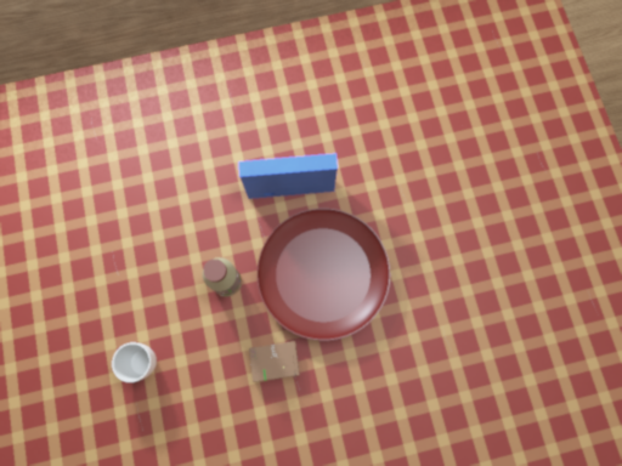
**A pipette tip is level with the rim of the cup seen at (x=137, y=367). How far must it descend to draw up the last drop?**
5.3 cm

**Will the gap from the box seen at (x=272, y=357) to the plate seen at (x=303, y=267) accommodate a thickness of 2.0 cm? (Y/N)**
N

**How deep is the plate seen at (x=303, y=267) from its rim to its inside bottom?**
2.0 cm

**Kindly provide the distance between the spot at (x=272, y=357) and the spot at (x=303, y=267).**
14.2 cm

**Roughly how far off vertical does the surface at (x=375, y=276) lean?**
64 degrees

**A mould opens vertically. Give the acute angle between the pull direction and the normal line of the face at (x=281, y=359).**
0 degrees

